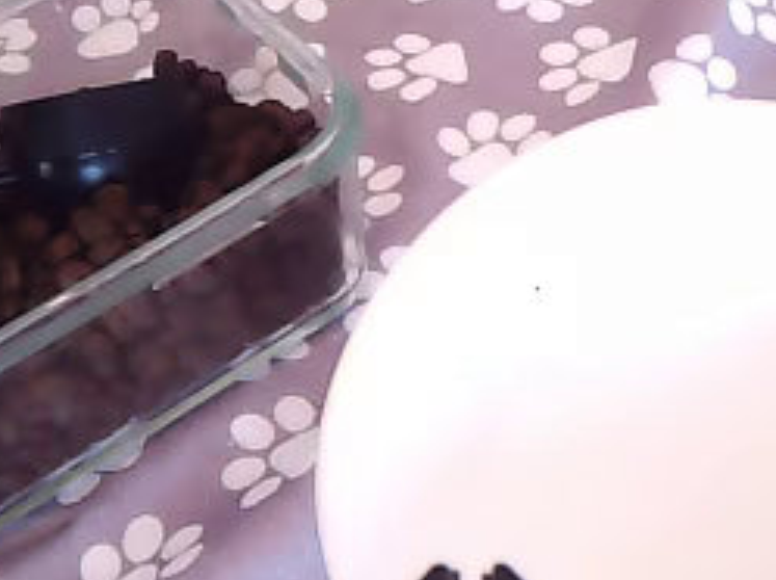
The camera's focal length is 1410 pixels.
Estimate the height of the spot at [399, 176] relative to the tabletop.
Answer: About 0.0 cm
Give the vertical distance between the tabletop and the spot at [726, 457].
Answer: About 4.2 cm
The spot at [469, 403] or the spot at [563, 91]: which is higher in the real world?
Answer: The spot at [469, 403]
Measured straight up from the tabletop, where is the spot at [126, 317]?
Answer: About 4.1 cm
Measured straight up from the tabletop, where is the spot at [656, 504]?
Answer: About 3.9 cm
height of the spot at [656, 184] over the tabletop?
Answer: About 7.1 cm
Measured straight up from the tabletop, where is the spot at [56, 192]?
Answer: About 4.7 cm
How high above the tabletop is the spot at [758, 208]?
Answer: About 7.1 cm
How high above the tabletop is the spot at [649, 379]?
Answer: About 4.1 cm
